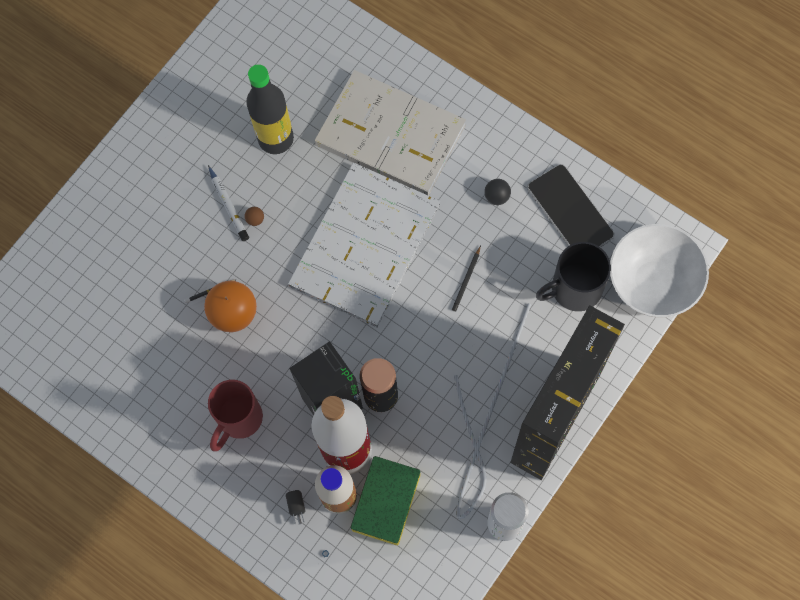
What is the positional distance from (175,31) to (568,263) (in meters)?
1.517

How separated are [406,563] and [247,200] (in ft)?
2.094

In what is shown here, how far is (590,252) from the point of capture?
2.060m

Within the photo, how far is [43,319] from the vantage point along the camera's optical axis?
2.121 m

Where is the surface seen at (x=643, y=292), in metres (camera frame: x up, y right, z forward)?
(0.012, 0.384, 2.105)

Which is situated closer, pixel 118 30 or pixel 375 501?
pixel 375 501

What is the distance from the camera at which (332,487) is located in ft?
6.154

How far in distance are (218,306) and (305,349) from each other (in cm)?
15.5

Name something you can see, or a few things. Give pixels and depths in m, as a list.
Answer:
- book (390, 132): 2.178 m
- mug (579, 275): 2.116 m

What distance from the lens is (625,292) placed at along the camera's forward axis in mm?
2093

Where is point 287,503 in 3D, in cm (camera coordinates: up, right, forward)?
(-30.5, -16.8, 199.7)

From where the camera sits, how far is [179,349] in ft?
6.892

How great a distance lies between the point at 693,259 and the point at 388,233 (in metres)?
0.482

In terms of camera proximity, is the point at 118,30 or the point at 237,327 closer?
the point at 237,327

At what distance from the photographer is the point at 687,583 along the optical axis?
2.825 m

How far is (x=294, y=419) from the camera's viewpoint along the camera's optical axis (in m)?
2.062

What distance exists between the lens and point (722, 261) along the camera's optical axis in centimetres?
303.6

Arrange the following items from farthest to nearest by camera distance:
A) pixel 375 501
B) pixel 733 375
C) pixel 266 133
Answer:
pixel 733 375
pixel 266 133
pixel 375 501
